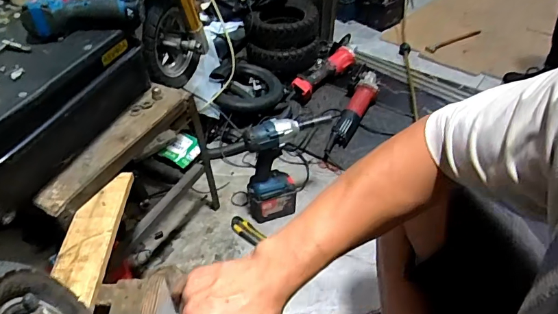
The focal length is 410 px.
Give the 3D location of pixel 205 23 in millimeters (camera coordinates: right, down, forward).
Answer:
(-259, -474, 1449)

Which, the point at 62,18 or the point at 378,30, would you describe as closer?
the point at 62,18

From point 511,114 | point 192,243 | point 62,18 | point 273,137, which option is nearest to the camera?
point 511,114

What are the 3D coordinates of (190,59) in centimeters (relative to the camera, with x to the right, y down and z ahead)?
(-22.7, -24.8, 104.2)

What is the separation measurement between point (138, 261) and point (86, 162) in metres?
0.37

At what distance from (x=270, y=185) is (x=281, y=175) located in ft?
0.16

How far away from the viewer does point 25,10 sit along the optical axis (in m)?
0.64

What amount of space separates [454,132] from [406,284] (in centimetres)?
26.5

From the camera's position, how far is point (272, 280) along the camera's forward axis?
0.41 meters

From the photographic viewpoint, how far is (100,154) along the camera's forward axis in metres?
0.71

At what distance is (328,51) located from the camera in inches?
60.57

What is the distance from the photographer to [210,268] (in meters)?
0.44

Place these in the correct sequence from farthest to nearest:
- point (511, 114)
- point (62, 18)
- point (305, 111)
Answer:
point (305, 111) > point (62, 18) > point (511, 114)

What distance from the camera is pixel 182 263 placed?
0.97m

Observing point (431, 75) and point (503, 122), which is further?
point (431, 75)

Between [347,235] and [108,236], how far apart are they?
38.6 cm

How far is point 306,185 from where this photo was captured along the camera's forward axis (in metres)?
1.16

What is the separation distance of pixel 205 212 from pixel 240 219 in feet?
0.34

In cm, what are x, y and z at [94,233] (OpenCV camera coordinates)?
(-28.3, 11.8, 62.8)

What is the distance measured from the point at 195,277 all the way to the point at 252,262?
0.214 ft

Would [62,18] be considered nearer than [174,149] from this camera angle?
Yes

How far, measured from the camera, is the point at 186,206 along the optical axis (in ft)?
3.65

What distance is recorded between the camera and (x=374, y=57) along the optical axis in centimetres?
153.1
